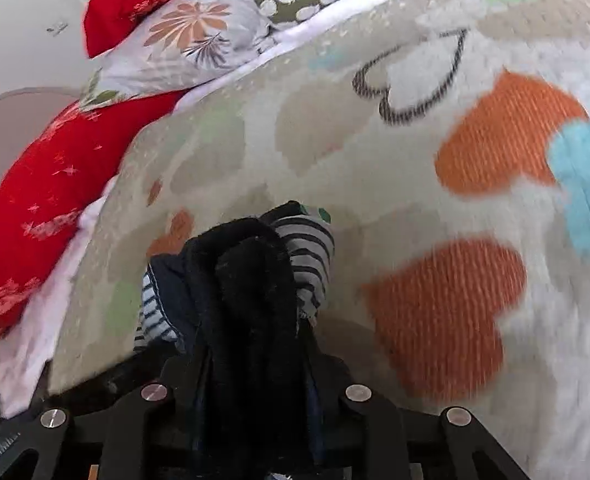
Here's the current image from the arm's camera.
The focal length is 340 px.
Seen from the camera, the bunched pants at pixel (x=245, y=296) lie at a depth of 104 mm.
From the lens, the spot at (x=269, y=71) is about 435 mm away.
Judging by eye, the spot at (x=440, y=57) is 237 mm from the camera.
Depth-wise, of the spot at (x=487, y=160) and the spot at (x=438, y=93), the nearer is the spot at (x=487, y=160).
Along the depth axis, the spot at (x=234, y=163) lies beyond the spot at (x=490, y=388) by 229 mm.
